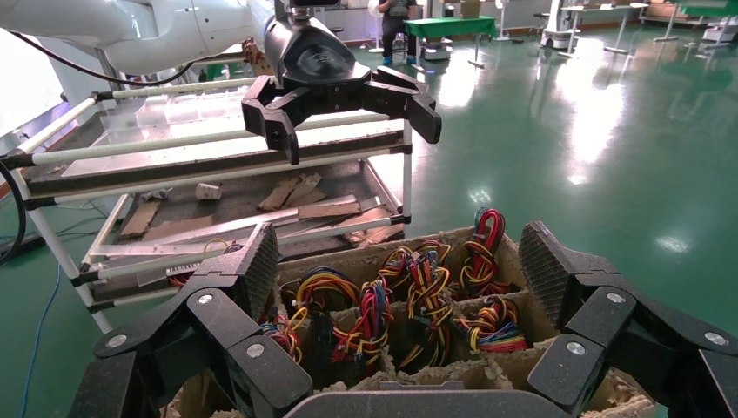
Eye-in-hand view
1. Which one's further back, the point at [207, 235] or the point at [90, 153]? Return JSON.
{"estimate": "point at [207, 235]"}
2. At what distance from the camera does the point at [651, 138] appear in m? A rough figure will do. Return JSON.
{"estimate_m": 2.7}
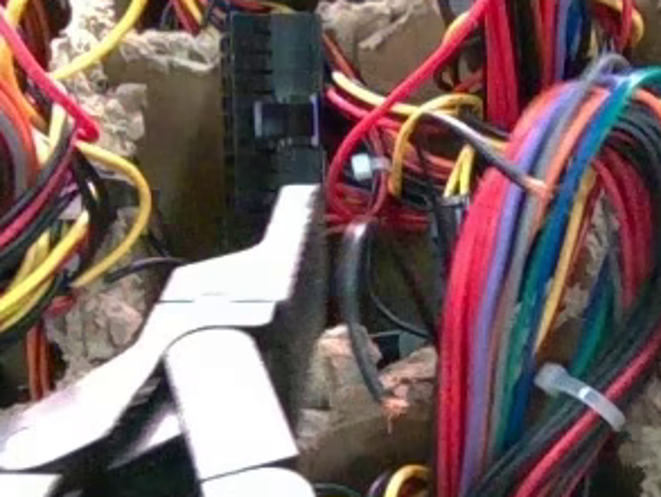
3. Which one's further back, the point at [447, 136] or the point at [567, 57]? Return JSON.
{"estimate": "point at [447, 136]"}
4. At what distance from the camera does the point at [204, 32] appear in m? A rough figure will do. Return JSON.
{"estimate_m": 0.2}
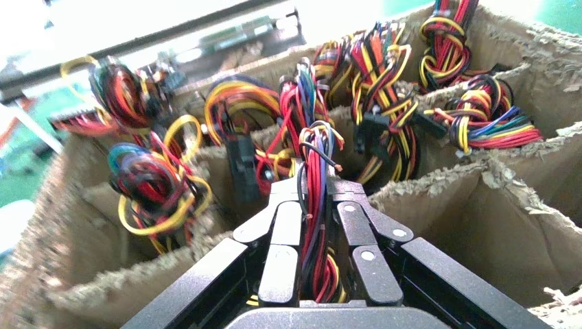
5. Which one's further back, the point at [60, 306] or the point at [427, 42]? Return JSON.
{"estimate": "point at [427, 42]"}
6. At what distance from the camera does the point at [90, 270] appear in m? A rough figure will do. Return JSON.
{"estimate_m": 0.2}
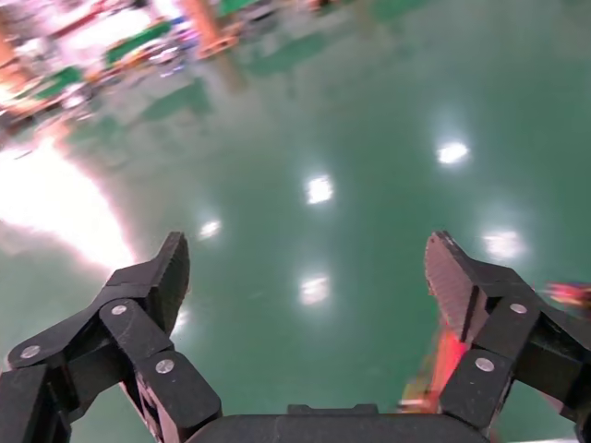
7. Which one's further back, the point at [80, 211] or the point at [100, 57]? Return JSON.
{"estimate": "point at [100, 57]"}
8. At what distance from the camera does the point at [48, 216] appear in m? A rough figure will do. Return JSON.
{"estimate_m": 3.0}
